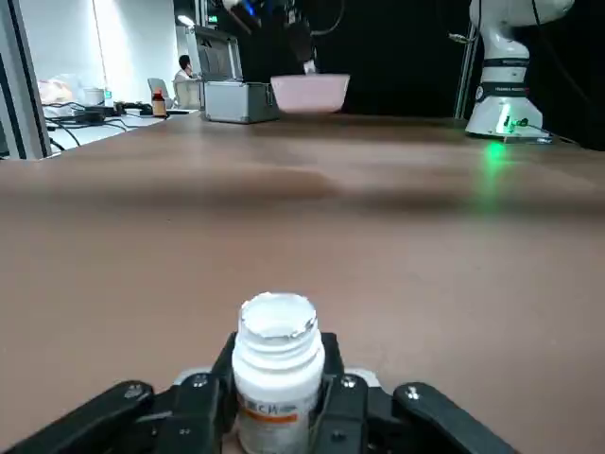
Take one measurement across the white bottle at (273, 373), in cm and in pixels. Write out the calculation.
Physical span: about 2.9 cm
Endpoints: (233, 373), (322, 373)
Span in pixels = 322 - 233 = 89 px
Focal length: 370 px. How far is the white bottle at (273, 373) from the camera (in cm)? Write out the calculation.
Depth = focal length * physical span / span in pixels = 370 * 2.9 / 89 = 12.1 cm
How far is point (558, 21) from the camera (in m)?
0.988
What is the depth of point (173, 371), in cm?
17.4
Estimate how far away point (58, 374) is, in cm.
17.0
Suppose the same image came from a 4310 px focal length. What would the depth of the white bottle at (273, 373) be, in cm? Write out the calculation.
Depth = focal length * physical span / span in pixels = 4310 * 2.9 / 89 = 140.4 cm
